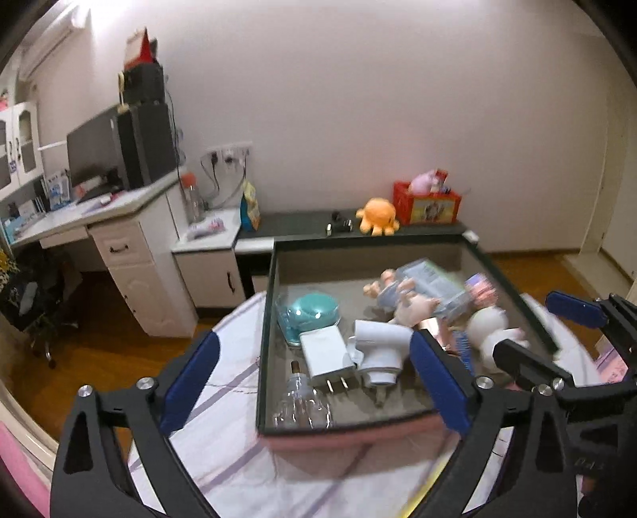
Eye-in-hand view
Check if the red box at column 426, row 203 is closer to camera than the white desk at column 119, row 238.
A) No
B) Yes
A) No
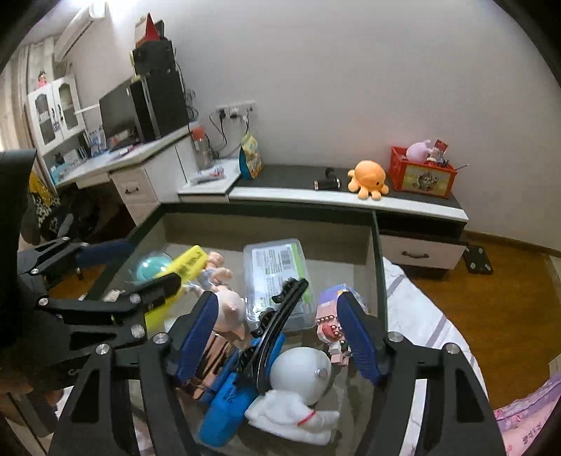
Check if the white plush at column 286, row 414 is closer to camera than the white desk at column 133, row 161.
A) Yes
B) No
A) Yes
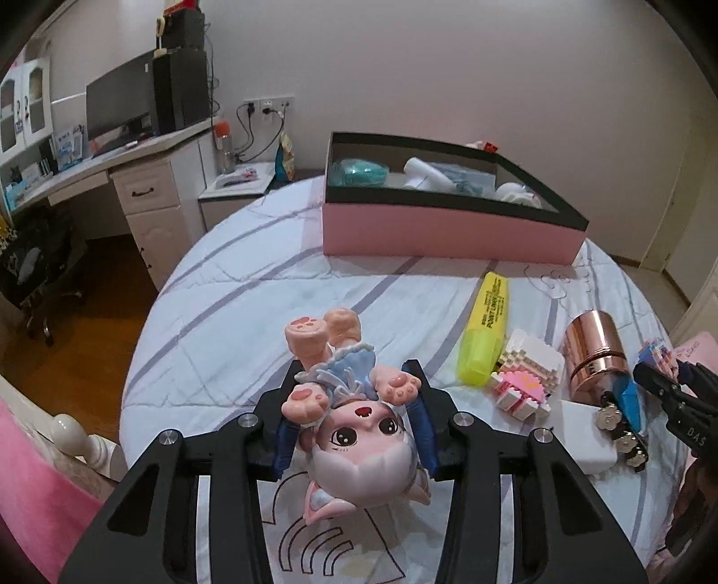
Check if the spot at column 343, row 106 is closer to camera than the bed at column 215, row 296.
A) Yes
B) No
B) No
